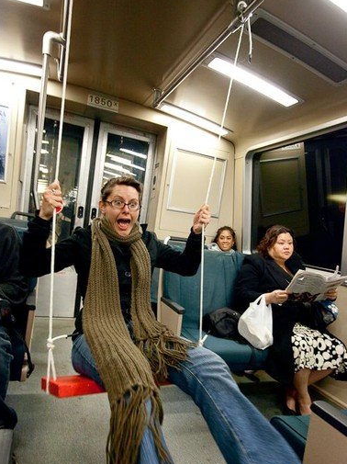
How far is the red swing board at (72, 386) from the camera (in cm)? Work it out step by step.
Opposite edges: (42, 389), (99, 385)
True size ≈ 22.6 cm
Size in the image = √((99 - 42)² + (389 - 385)²) = 57 px
Focal length ≈ 330 px
Depth = focal length × true size / size in the image = 330 × 22.6 / 57 = 130.8 cm
